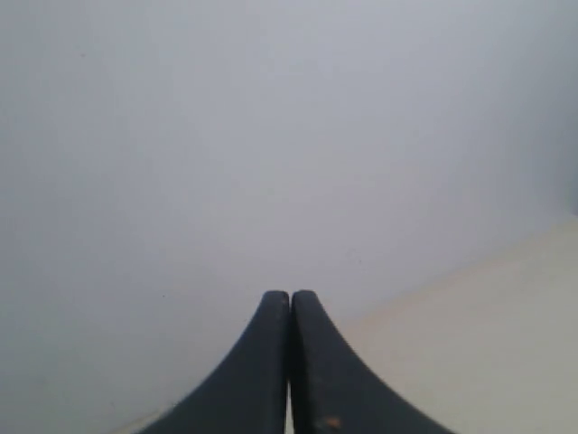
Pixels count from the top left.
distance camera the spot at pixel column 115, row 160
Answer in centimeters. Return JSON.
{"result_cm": 68.3}
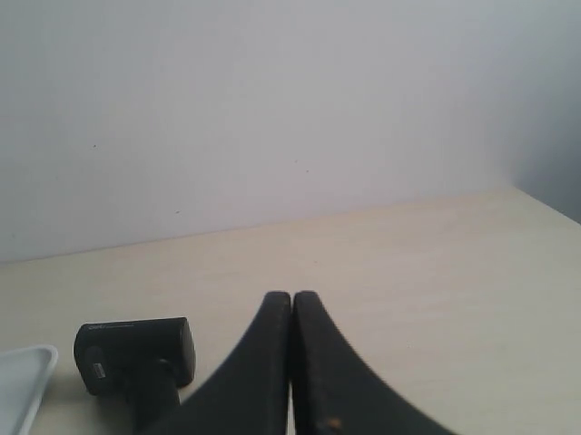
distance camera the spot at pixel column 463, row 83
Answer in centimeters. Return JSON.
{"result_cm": 69.5}
